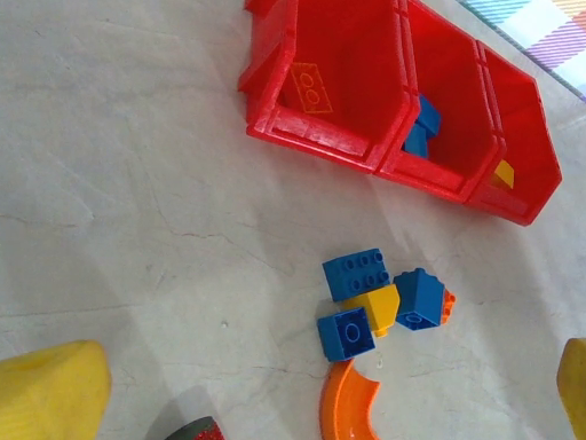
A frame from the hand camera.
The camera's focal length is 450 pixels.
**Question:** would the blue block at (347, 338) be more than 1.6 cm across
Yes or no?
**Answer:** Yes

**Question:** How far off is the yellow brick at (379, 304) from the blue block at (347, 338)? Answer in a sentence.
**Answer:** A string stretched from the blue block at (347, 338) to the yellow brick at (379, 304) would measure 3.7 cm.

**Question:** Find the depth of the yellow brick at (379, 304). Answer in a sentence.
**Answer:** The estimated depth of the yellow brick at (379, 304) from the camera is 33.9 cm.

